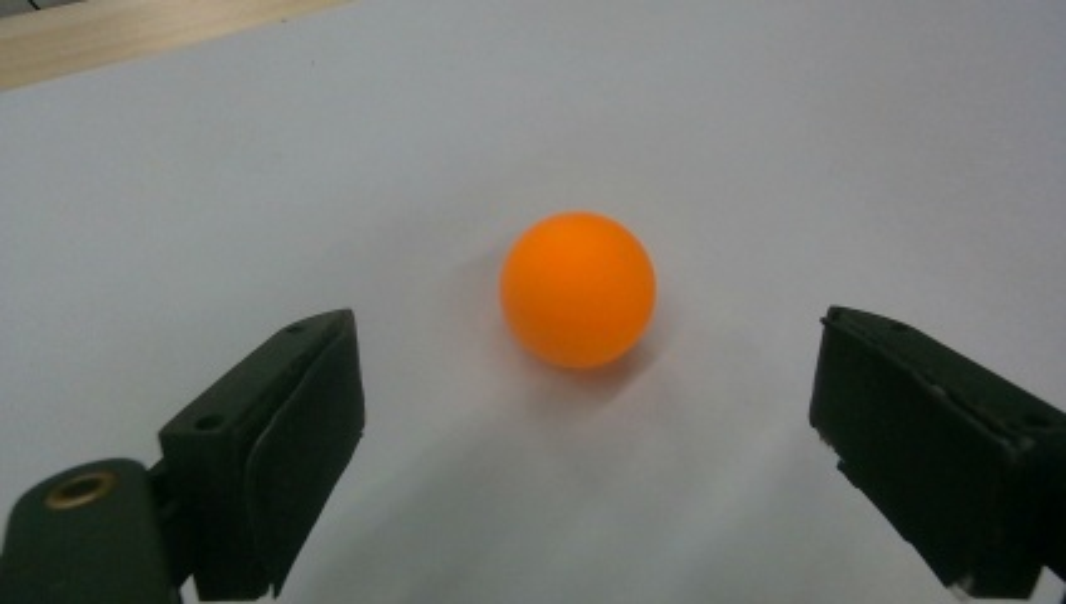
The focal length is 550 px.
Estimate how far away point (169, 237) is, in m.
0.164
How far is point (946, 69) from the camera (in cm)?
26.2
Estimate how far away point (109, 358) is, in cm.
14.1
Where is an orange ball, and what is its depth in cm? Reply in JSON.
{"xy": [579, 273], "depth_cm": 12.7}
